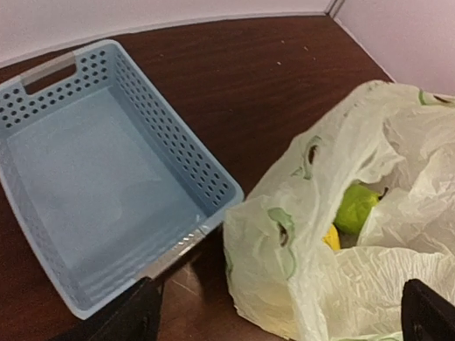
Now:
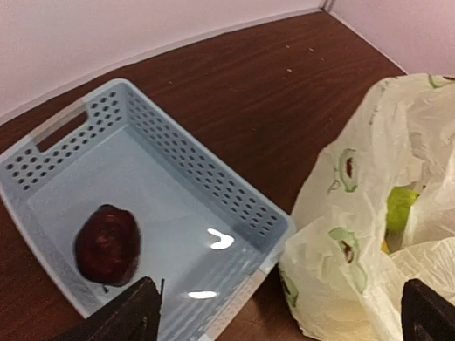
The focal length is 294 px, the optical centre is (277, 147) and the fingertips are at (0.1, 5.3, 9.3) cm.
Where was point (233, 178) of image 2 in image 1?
[195, 143]
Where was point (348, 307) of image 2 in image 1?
[279, 290]
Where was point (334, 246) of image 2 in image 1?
[271, 226]
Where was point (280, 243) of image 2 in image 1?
[223, 210]
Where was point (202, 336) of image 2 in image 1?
[130, 279]
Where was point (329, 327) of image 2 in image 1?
[260, 309]
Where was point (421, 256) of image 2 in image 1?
[367, 259]
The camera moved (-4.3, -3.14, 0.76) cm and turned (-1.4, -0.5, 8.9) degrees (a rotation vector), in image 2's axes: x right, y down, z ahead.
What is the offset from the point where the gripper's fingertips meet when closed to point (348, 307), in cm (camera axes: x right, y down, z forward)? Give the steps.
Same point in image 1: (279, 290)
Lens distortion: too large to triangulate
Depth ≈ 24.1 cm
Right of the camera ≈ 6.7 cm
Down from the camera ≈ 14.9 cm
From the fingertips = (right, down, depth) - fingertips = (6.7, 14.9, 24.1) - (0.1, 5.3, 9.3) = (6.6, 9.6, 14.8) cm
Between the fingers? no
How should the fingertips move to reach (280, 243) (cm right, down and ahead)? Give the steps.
Same point in image 1: (223, 210)
Lens distortion: small
Corrected for the turn = (223, 210) rotated by (1.4, 0.5, -8.9) degrees = (236, 210)
Disparity in x = 236 - 280 = -44 px
Pixels from centre = 236 - 277 = -41 px
Depth = (focal length · move right - pixels from centre · move ahead) / disparity = (294 · (-4.3) - (-41) · 0.76) / (-44) = (-1264.2 - (-31.16)) / (-44) = -1233.04 / (-44) = 28.0 cm
Right of the camera ≈ 0.4 cm
Down from the camera ≈ 9.5 cm
From the fingertips = (right, down, depth) - fingertips = (0.4, 9.5, 28.0) - (0.1, 5.3, 9.3) = (0.3, 4.2, 18.7) cm
Between the fingers? no
